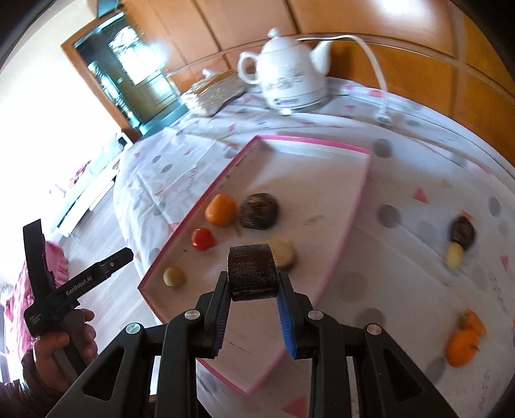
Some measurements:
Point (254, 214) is 2.4 cm above the tabletop.
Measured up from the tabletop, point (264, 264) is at 8.7 cm.
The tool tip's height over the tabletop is 7.0 cm.
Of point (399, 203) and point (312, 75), point (312, 75) is higher.
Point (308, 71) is 8.6 cm above the tabletop.
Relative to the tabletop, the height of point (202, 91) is 8.1 cm.
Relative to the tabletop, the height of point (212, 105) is 2.5 cm.
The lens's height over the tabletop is 19.0 cm.
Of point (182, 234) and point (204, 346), point (182, 234) is lower.
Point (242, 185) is 0.0 cm above the tabletop.
